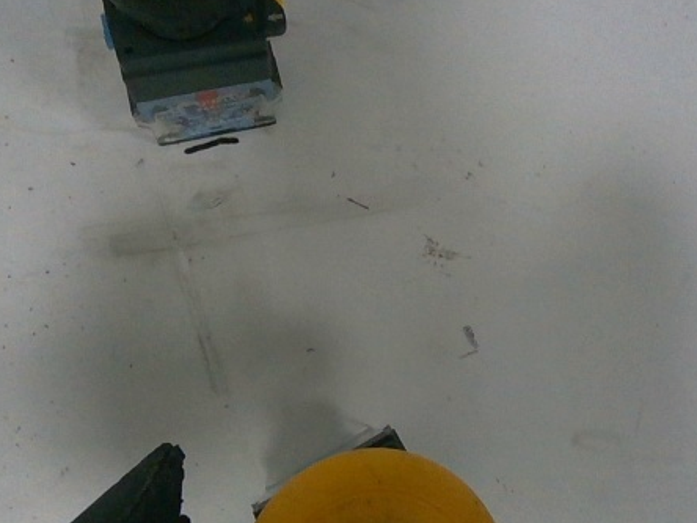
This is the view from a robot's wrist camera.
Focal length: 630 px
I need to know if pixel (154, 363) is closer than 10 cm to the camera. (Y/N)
N

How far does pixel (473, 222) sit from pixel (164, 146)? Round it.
9 cm

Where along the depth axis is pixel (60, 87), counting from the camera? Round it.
17 cm

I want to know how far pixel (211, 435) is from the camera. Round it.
16 cm

